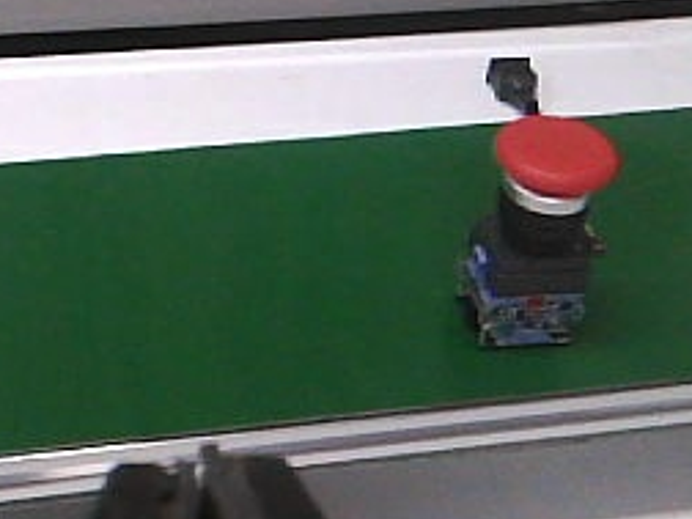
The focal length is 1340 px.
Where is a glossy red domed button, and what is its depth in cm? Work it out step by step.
Pixel: (553, 155)
Endpoints: (498, 156), (619, 156)
Size in the image = 619 - 498 = 121 px
True size ~ 3.9 cm
Depth = focal length * true size / size in the image = 1340 * 3.9 / 121 = 43.2 cm
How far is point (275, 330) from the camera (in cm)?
45.9
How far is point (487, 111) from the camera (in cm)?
68.4
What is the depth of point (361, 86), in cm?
69.6
